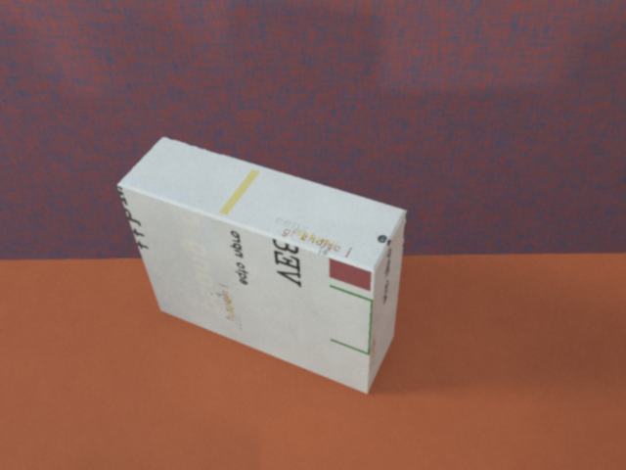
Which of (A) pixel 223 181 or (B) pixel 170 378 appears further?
(B) pixel 170 378

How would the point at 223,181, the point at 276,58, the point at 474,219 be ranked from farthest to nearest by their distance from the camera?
the point at 474,219 → the point at 276,58 → the point at 223,181

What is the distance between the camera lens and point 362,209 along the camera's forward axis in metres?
0.192

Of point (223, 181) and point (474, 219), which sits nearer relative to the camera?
point (223, 181)

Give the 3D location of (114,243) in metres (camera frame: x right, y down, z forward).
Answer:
(-0.198, 0.008, 0.654)

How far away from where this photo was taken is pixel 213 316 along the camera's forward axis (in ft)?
0.776

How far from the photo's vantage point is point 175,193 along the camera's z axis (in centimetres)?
19.9

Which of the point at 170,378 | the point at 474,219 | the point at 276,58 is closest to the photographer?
the point at 170,378

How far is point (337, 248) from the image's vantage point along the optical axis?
182 mm

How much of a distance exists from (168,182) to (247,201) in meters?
0.027

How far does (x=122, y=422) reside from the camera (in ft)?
0.731

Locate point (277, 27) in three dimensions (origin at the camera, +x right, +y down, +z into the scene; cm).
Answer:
(-2.6, -15.0, 47.5)

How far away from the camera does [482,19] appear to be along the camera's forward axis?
18.41 inches

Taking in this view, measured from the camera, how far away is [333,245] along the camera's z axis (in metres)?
0.183

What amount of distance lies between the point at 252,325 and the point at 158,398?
4.1 cm

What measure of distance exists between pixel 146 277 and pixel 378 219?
11.7 cm

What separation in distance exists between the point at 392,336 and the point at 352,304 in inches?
2.11

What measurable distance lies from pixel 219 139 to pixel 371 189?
14.4cm

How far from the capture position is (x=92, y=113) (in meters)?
0.534

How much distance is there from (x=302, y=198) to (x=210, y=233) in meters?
0.030

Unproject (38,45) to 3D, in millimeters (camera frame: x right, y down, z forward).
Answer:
(-205, -141, 488)

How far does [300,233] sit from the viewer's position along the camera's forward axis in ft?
0.611
